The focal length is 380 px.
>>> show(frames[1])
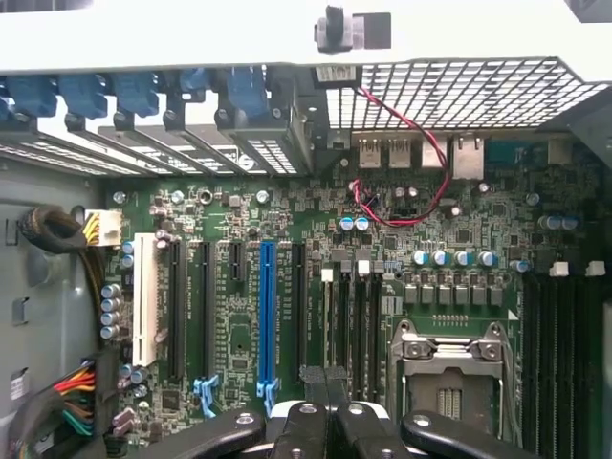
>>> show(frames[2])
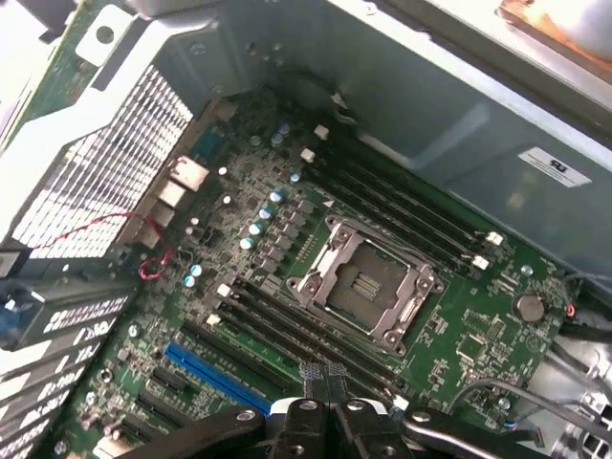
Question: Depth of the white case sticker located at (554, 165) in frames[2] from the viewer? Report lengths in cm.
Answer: Approximately 17.9 cm.

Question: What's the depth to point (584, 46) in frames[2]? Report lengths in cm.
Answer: It's 31.7 cm away.

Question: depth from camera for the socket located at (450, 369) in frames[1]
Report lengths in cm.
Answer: Its depth is about 23.6 cm.

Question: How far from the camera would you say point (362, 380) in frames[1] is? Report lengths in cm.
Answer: Somewhere near 24.2 cm.

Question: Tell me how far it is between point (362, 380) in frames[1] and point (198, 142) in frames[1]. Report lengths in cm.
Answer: Approximately 17.7 cm.

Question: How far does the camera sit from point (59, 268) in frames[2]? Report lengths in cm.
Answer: Maybe 21.1 cm.

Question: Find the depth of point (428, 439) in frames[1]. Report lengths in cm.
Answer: That's 8.3 cm.

